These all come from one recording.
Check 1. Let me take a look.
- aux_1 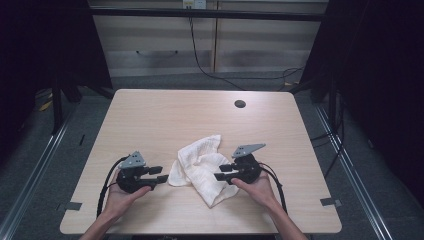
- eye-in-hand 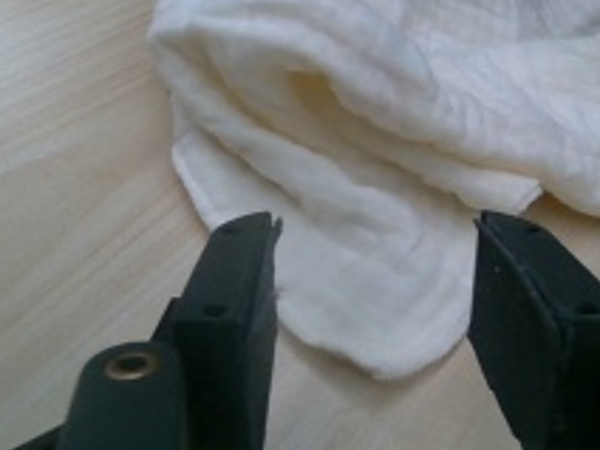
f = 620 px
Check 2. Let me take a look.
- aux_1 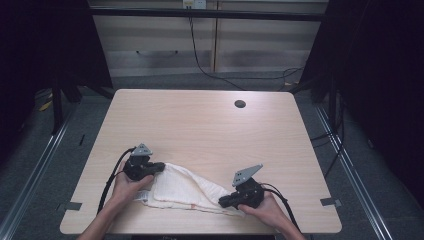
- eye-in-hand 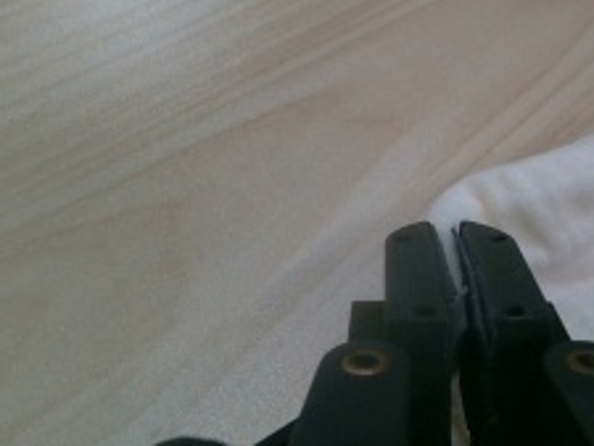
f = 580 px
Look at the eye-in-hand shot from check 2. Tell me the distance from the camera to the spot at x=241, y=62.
14.6 centimetres.
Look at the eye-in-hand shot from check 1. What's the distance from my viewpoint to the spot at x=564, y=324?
6.9 centimetres.
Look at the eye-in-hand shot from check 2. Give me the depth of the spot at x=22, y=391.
10.9 centimetres.
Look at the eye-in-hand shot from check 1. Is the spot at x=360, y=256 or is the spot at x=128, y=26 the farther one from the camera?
The spot at x=128, y=26.
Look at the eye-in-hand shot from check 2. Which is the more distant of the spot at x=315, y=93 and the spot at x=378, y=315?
The spot at x=315, y=93.
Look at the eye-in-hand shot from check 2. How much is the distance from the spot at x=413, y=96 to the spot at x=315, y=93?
2.4 centimetres.
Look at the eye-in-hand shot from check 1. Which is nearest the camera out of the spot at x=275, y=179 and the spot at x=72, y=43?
The spot at x=275, y=179.
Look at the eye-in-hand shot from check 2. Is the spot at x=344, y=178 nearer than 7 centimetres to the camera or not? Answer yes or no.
No.
